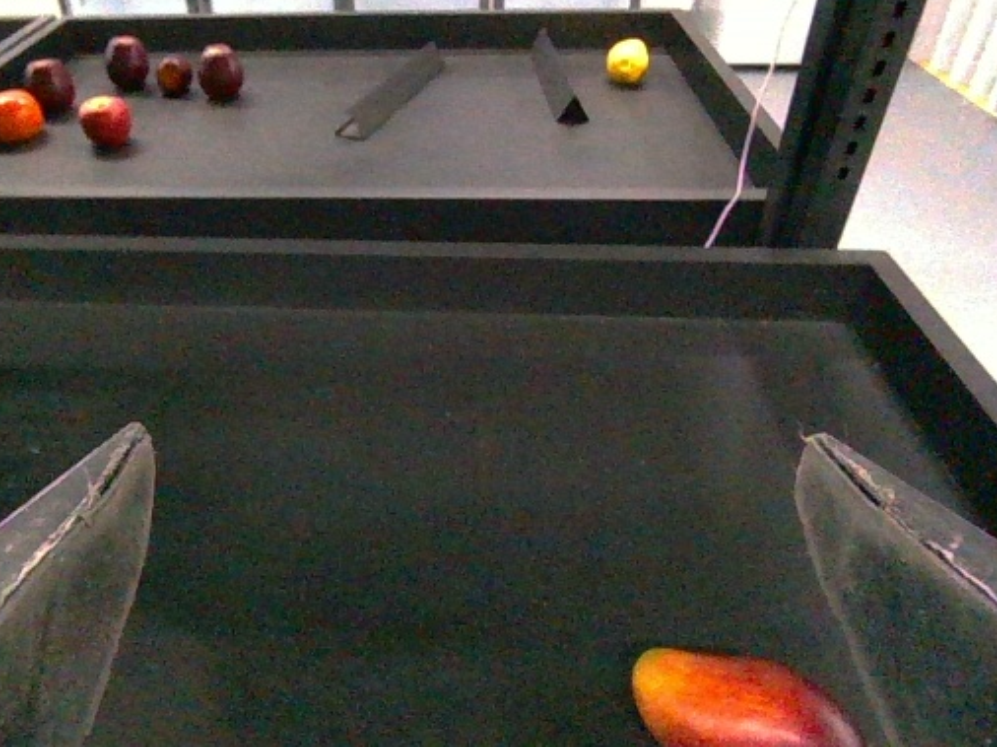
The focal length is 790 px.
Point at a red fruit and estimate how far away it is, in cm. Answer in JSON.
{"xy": [105, 117], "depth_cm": 116.7}
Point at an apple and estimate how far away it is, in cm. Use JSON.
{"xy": [127, 62], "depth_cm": 138.3}
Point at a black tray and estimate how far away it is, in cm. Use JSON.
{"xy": [464, 475], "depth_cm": 62.4}
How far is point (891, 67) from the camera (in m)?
0.690
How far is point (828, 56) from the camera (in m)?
0.725
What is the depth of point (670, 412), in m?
0.675
